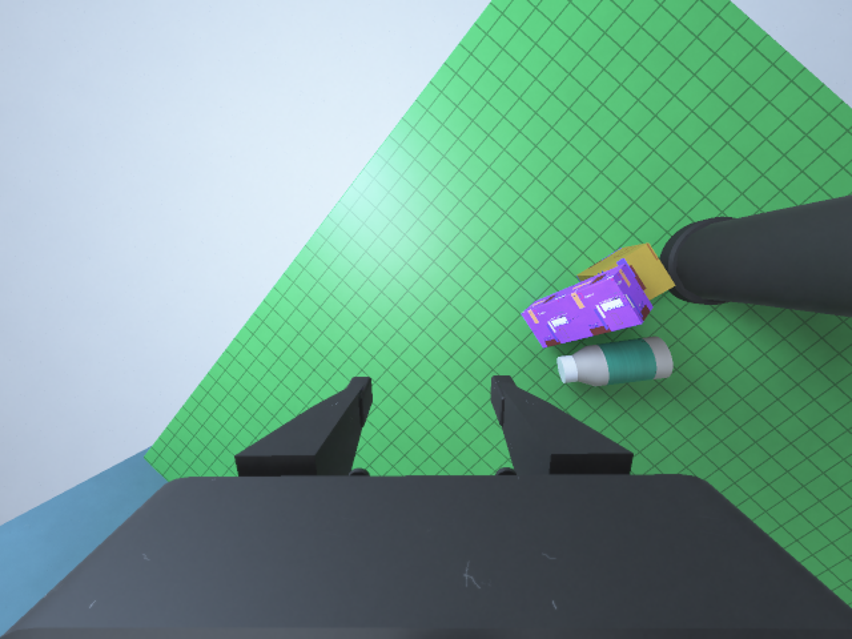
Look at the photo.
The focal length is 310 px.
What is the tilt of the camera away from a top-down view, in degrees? 12 deg.
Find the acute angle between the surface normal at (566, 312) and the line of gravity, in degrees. 46 deg.
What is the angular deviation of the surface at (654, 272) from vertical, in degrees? 90 deg.
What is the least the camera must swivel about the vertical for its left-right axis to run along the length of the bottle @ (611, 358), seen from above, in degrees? 11 deg.
